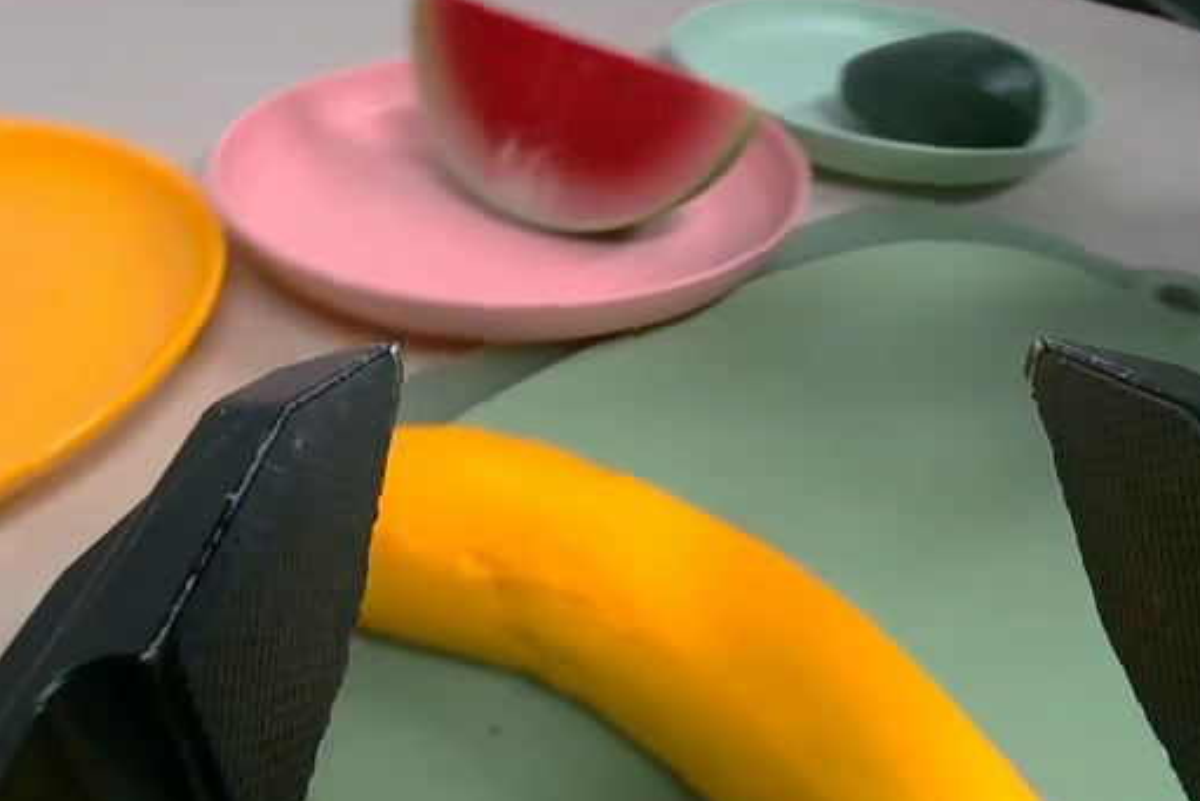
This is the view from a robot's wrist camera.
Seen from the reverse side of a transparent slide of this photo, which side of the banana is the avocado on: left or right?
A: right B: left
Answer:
B: left
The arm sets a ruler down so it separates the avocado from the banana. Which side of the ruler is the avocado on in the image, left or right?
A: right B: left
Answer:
A: right
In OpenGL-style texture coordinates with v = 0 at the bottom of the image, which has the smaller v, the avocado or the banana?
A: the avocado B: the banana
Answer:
B: the banana
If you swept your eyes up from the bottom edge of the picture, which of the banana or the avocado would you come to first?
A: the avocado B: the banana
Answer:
B: the banana
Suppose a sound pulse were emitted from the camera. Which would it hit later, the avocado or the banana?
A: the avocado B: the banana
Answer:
A: the avocado
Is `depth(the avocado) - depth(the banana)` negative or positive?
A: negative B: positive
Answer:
B: positive
